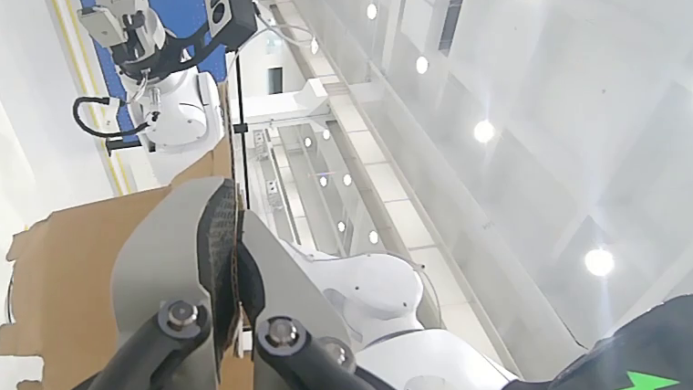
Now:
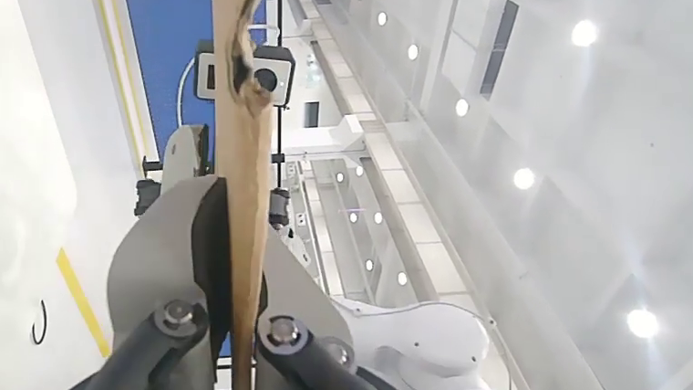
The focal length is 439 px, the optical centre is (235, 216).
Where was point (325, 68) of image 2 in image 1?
[285, 31]
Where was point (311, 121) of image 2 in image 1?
[275, 88]
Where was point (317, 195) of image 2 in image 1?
[287, 162]
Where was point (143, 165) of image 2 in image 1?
[106, 145]
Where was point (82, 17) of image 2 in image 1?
out of view
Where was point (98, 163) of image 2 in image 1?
[62, 146]
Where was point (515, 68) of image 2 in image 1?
[471, 23]
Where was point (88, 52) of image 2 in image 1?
[40, 32]
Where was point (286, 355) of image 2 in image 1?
on the gripper
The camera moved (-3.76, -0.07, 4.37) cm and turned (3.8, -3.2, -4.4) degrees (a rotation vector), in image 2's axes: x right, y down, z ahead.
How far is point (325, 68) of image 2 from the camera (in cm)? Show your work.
Same point in image 1: (285, 31)
Lens distortion: small
Corrected for the turn = (285, 31) rotated by (-3.8, 3.2, 4.4) degrees = (321, 68)
Shift in x = 321 − 325 = -4 px, too small to triangulate
Estimated depth ≈ 723.3 cm
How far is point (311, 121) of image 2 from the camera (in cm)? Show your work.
Same point in image 1: (275, 88)
Lens distortion: small
Corrected for the turn = (275, 88) rotated by (-3.8, 3.2, 4.4) degrees = (308, 123)
Shift in x = 308 − 311 = -3 px, too small to triangulate
Estimated depth ≈ 712.5 cm
